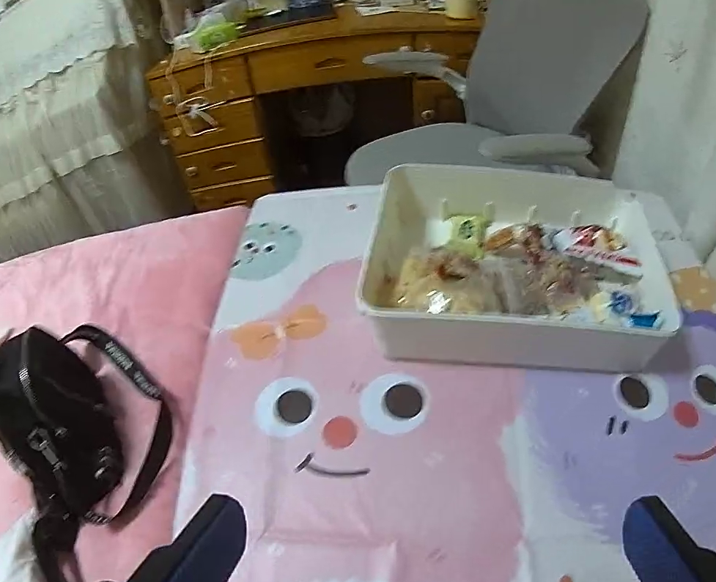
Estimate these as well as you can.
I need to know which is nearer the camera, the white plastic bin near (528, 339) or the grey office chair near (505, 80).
white plastic bin
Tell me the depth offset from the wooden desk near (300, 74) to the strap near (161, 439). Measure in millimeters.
-705
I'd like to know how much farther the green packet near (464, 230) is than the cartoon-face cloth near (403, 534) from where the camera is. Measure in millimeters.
221
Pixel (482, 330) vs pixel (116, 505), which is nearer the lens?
pixel (482, 330)
